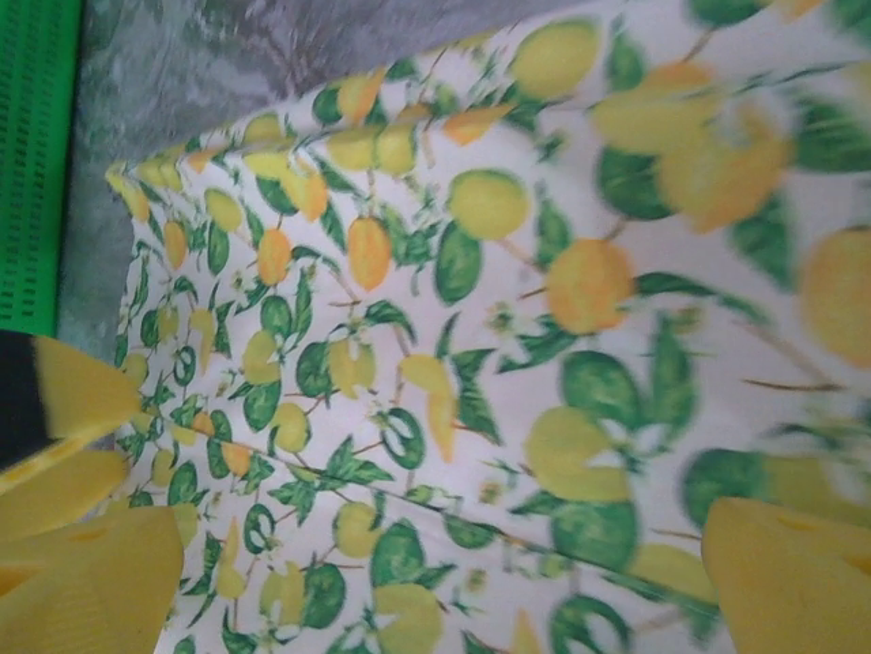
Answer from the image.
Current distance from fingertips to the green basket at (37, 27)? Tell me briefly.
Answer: Around 44 cm, I'd say.
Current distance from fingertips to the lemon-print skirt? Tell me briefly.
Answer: Around 8 cm, I'd say.
